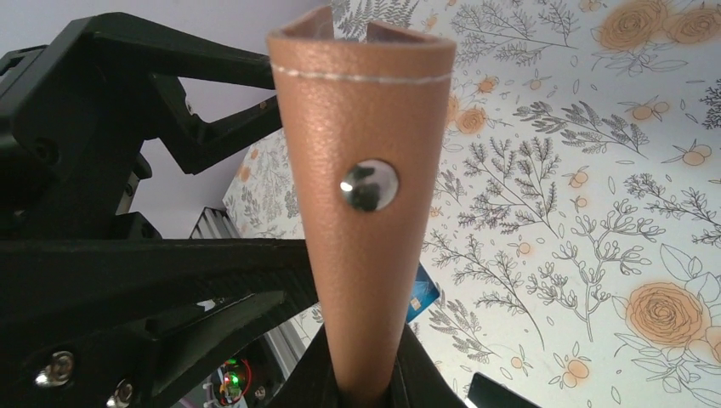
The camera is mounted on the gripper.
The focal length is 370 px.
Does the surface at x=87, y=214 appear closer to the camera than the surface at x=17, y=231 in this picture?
No

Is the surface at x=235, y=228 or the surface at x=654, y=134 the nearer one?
The surface at x=654, y=134

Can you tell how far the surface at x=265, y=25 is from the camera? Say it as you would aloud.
Sixty-one centimetres

